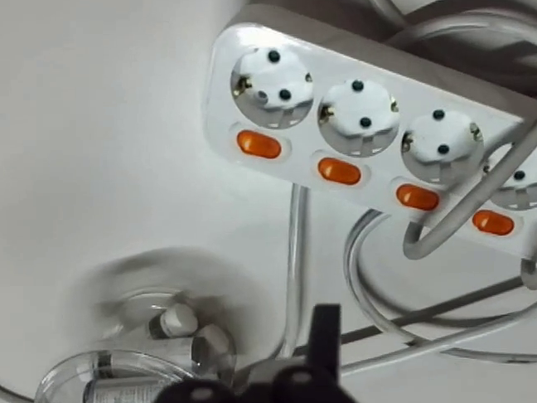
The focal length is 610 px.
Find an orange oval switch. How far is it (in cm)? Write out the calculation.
Location: (257, 144)
Opposite edges: (236, 137), (280, 152)
Size in the image = √((280 - 236)² + (152 - 137)²) = 46 px
Real size ≈ 2.3 cm
Distance = focal length × real size / size in the image = 610 × 2.3 / 46 = 30.5 cm
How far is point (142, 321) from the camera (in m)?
0.41
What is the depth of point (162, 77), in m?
0.33
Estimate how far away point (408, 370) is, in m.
0.43
